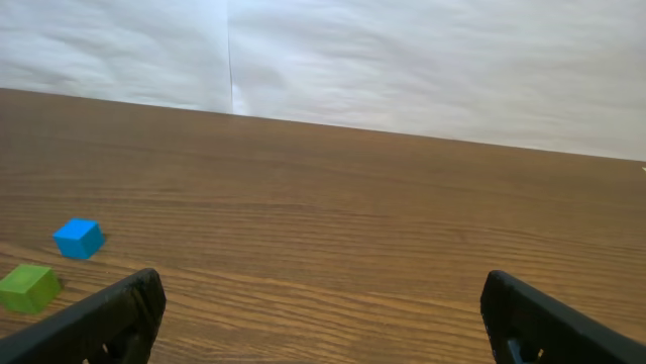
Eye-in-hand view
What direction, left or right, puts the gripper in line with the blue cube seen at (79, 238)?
left
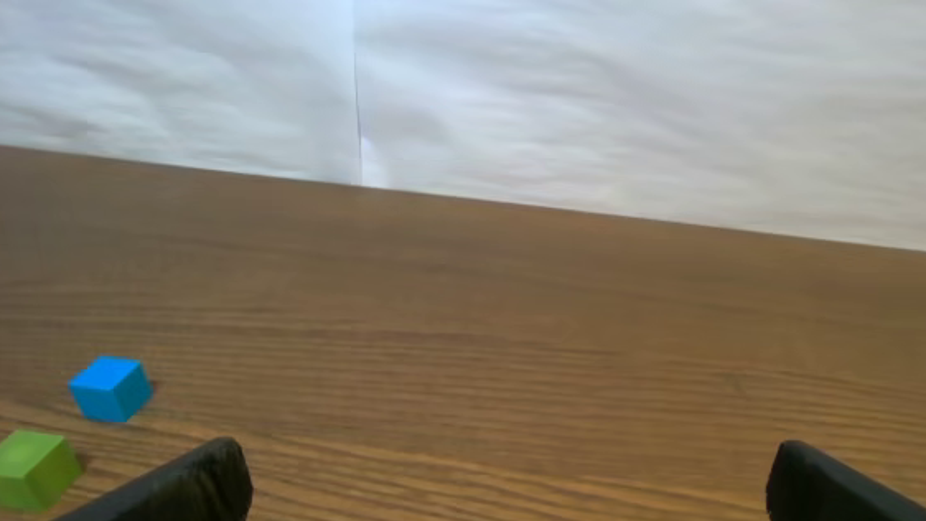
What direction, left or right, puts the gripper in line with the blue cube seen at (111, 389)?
left
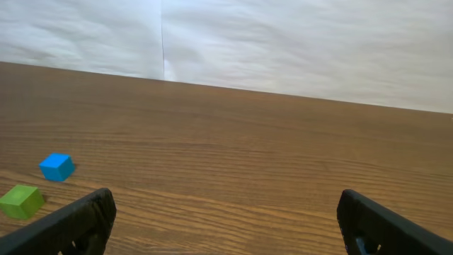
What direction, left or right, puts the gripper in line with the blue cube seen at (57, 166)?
left
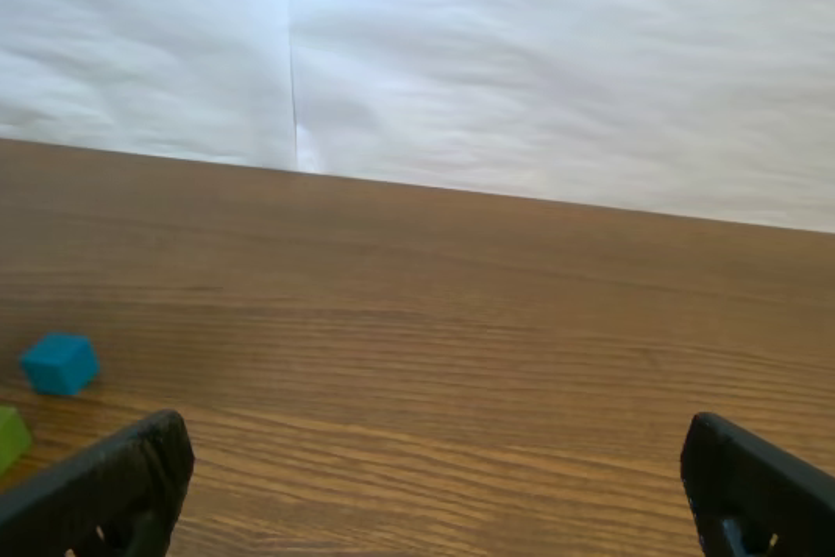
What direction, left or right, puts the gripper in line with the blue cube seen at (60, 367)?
left
